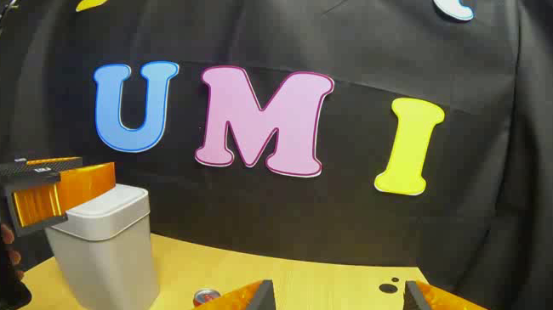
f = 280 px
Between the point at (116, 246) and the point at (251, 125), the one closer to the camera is the point at (116, 246).
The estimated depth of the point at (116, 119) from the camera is 77.7 cm.
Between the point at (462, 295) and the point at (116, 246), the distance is 107.3 cm.
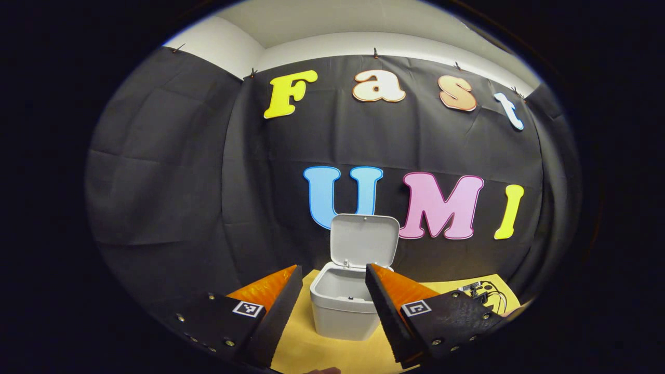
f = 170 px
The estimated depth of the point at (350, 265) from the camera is 46.5 cm.
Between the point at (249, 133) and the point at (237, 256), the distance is 74.4 cm.
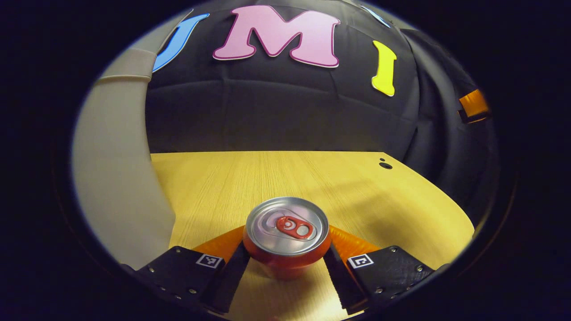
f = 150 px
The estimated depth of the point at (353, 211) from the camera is 24.3 cm.
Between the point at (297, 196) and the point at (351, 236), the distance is 18.3 cm.
